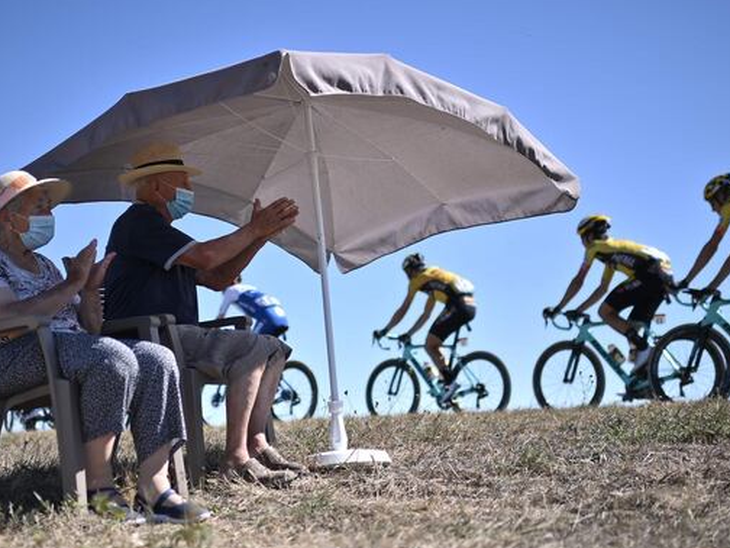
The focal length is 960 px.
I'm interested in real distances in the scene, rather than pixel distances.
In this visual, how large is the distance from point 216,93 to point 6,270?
1.32 metres

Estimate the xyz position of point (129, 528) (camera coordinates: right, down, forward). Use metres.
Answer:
(-0.87, 0.94, 3.46)

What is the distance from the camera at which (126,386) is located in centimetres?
384

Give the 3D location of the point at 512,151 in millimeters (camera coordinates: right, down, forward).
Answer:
(886, -740, 5885)

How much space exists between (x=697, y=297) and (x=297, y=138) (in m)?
5.01

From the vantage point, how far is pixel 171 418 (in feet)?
13.2

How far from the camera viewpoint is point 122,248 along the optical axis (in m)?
4.67

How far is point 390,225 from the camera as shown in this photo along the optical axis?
6480mm

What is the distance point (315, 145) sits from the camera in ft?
18.2

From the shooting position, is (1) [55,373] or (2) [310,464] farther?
(2) [310,464]

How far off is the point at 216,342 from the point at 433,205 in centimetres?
216

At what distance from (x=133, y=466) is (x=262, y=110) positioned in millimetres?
2216

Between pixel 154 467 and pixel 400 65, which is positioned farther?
pixel 400 65

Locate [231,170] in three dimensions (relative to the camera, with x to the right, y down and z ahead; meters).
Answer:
(-0.86, -0.67, 6.15)

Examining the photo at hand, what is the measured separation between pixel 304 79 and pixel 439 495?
6.77ft

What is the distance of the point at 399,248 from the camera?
651 centimetres

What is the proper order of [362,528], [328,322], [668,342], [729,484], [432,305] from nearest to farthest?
1. [362,528]
2. [729,484]
3. [328,322]
4. [668,342]
5. [432,305]

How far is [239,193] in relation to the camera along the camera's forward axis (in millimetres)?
6309

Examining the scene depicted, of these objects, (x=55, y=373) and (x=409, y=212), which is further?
(x=409, y=212)

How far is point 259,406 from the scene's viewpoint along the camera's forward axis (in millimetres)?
5011

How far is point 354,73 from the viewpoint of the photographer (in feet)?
15.9

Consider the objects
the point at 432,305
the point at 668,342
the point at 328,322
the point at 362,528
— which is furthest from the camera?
the point at 432,305

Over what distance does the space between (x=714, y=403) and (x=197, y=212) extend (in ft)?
12.5
